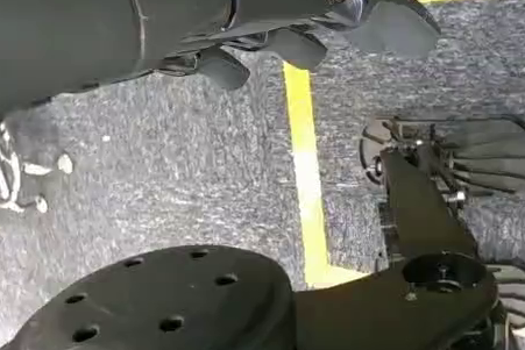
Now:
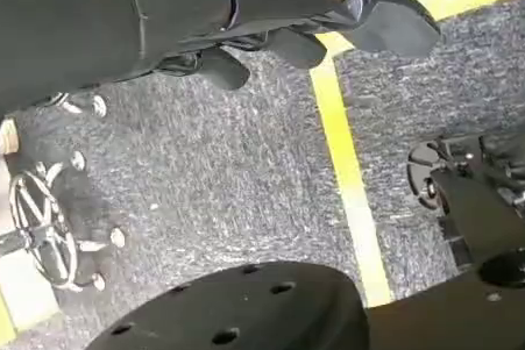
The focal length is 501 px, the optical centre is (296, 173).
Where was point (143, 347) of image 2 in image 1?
[95, 321]
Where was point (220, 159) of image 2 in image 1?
[179, 103]
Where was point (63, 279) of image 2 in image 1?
[4, 198]
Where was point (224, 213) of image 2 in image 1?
[176, 155]
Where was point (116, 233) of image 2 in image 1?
[64, 159]
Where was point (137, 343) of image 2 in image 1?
[90, 316]
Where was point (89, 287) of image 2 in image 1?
[30, 209]
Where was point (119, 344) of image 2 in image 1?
[72, 315]
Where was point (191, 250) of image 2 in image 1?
[139, 187]
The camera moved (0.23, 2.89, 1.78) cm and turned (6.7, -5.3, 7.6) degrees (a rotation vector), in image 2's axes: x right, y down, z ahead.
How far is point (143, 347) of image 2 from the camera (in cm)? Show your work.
Match in image 1: (95, 321)
Lens distortion: small
Without the rotation = (95, 321) rotated by (-6.7, 5.3, -7.6) degrees = (164, 405)
Parallax in y = 405 − 347 = 58 px
Pixels from centre = 405 − 173 = 232 px
Depth = (focal length × move down − pixels from centre × move ahead) ÷ parallax = (501 × 2.89 − 232 × 1.78) ÷ 58 = (1447.89 − 412.96) ÷ 58 = 1034.93 ÷ 58 = 17.8 cm
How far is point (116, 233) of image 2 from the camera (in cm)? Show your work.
Match in image 1: (64, 159)
Lens distortion: small
Without the rotation = (64, 159) rotated by (-6.7, 5.3, -7.6) degrees = (121, 244)
Parallax in y = 244 − 233 = 11 px
Pixels from centre = 244 − 173 = 71 px
Depth = (focal length × move down − pixels from centre × move ahead) ÷ parallax = (501 × 2.89 − 71 × 1.78) ÷ 11 = (1447.89 − 126.38) ÷ 11 = 1321.51 ÷ 11 = 120.1 cm
